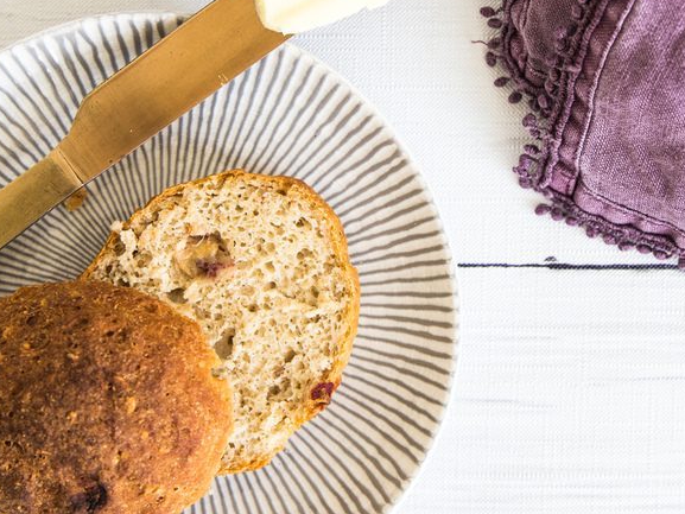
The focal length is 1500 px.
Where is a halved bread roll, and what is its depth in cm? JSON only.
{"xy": [248, 294], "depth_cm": 42.4}
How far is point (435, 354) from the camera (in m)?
0.423
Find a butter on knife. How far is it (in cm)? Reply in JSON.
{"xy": [87, 150], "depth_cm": 40.8}
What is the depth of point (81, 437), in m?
0.390
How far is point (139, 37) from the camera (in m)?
0.416
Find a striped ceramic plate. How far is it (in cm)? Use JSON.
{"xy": [57, 248], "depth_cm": 43.5}
